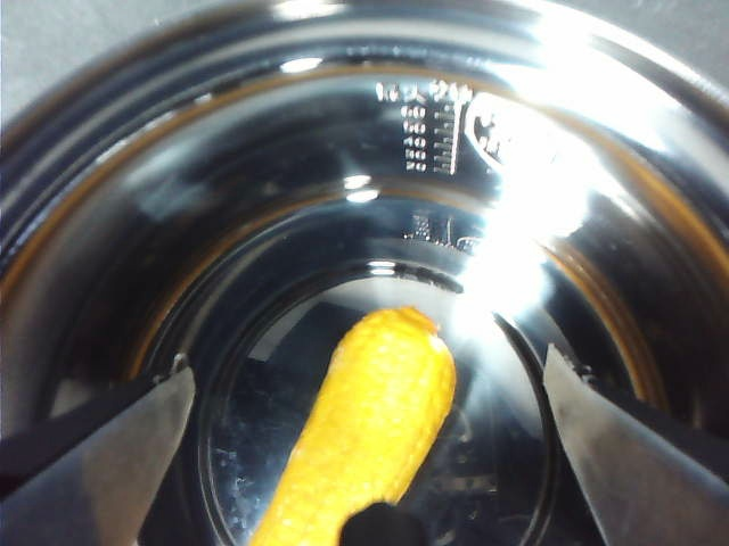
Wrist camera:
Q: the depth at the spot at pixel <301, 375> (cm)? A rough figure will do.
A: 21 centimetres.
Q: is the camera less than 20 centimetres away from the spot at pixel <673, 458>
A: Yes.
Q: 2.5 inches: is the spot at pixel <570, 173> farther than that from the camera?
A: Yes.
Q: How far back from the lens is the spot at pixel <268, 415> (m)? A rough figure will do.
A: 0.21 metres.
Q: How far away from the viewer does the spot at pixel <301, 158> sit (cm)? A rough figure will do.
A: 17 centimetres.
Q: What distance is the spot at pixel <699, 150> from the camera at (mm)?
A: 121 millimetres.
